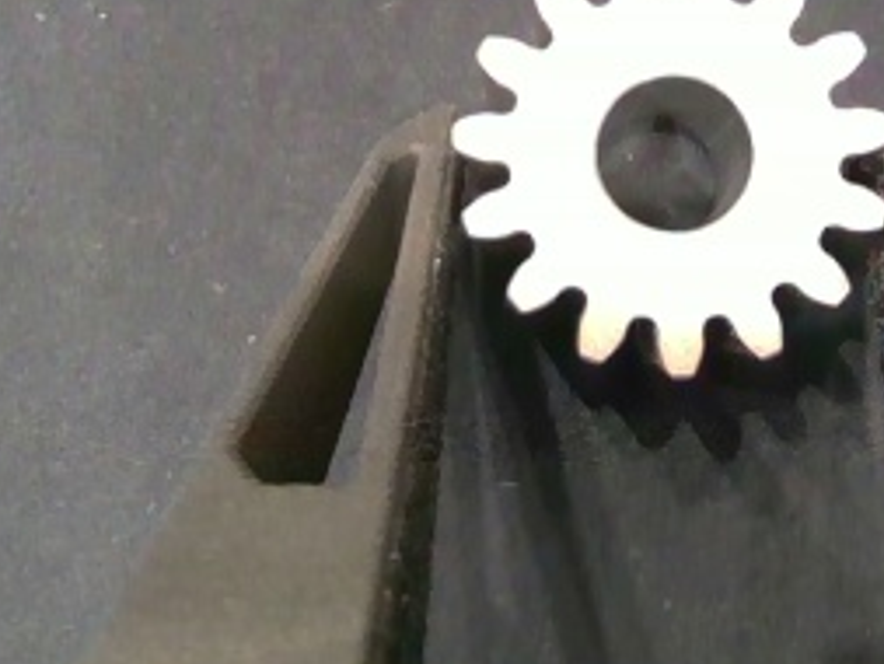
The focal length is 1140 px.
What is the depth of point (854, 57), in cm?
11.1
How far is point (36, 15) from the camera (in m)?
0.13
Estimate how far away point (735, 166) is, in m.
0.12
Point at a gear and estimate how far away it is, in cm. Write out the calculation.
Location: (679, 64)
Edge pixels: (505, 166), (872, 152)
Apparent size = √((872 − 505)² + (166 − 152)²) = 367 px
Physical size ≈ 3.5 cm
Distance = focal length × physical size / apparent size = 1140 × 3.5 / 367 = 10.9 cm
